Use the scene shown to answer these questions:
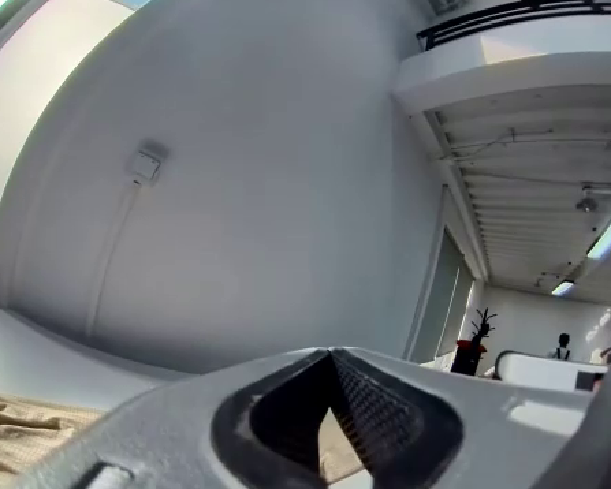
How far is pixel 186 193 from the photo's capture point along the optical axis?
576 mm

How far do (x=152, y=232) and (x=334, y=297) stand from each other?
30.23 inches

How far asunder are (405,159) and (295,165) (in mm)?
917

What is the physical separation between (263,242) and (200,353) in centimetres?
43.4

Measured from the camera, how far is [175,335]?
0.563 metres

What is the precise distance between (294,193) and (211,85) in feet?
1.584

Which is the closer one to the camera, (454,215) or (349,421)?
(349,421)

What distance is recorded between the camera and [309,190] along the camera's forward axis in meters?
0.827

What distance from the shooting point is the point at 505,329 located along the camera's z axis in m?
3.550

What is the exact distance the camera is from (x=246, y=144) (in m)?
0.663

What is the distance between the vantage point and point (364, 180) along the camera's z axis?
1.025 meters

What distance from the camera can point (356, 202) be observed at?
99.5 centimetres

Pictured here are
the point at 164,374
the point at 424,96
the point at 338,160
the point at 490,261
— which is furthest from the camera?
the point at 490,261

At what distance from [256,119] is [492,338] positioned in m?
6.433

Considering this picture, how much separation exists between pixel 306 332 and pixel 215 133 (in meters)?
0.842

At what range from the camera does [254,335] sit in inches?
28.42

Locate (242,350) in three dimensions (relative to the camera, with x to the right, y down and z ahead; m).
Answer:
(-0.235, 0.382, 0.691)

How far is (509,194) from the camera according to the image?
5.351 ft

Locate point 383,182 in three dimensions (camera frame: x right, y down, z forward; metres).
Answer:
(0.451, -0.370, 1.128)

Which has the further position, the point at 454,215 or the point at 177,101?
the point at 454,215

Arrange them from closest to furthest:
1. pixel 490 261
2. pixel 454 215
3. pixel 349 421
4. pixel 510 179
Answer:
pixel 349 421, pixel 510 179, pixel 454 215, pixel 490 261

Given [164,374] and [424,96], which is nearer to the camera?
[164,374]

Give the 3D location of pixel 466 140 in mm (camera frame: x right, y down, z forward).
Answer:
(1387, -944, 1379)
